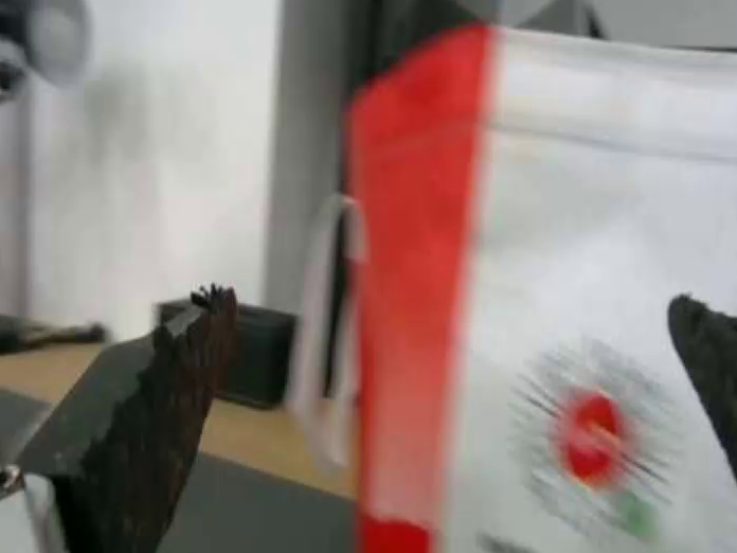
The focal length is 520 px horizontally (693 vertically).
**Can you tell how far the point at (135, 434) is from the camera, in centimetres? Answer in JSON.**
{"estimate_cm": 8.4}

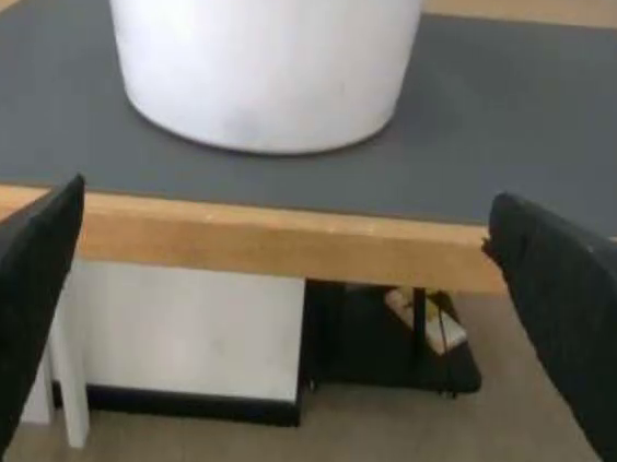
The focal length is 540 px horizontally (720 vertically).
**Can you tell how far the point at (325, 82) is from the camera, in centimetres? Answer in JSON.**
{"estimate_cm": 30.0}

